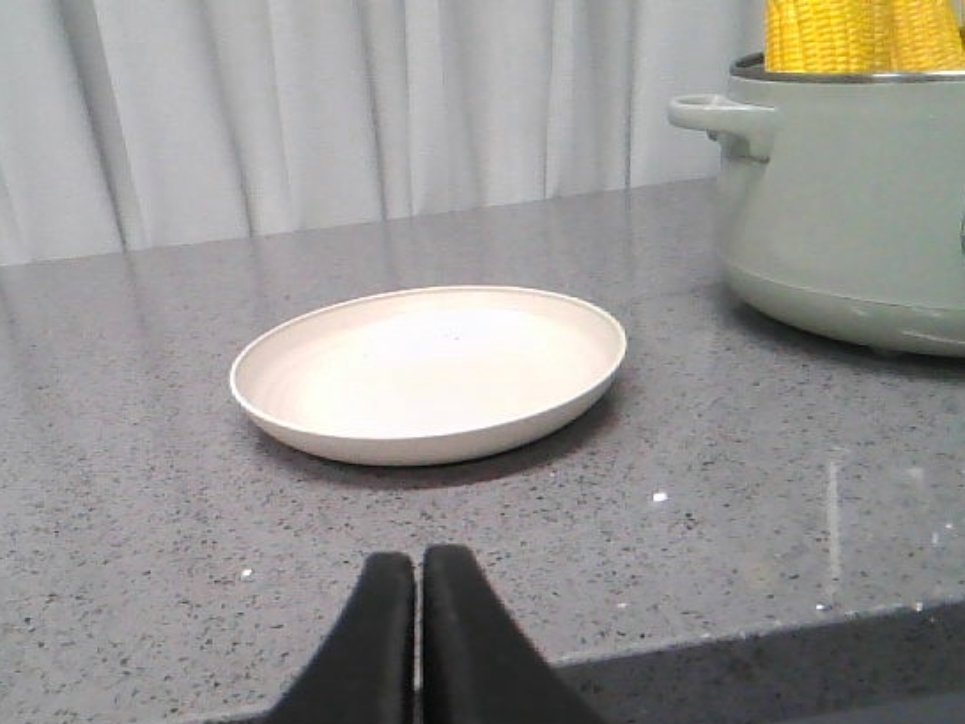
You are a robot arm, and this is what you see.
Input: how should the end effector move to reach the pot, relative to itself
Measure in cm. Just the number. Positive means right and up and forward.
Output: (20.6, 1.9, 29.4)
Input: In which direction and by how much should the end effector translate sideways to align with the white plate in cm? Just the number. Use signs: + is right.
Output: 2.4
Input: Along the line the hand is pointing, how far ahead of the fingertips does the white plate lie in cm? Just the number.
Output: 31.9
